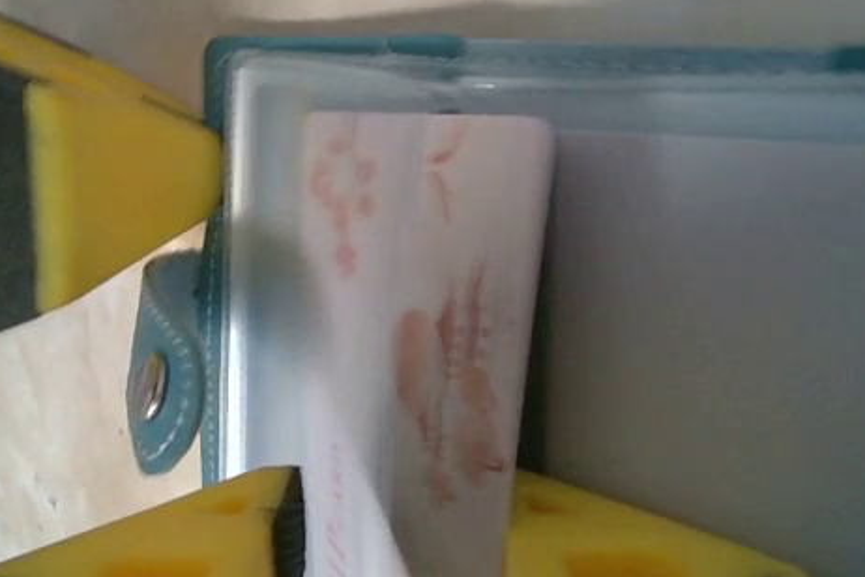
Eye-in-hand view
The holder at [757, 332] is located 49 millimeters from the end effector's fingertips.
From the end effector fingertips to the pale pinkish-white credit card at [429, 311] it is 28 millimeters.
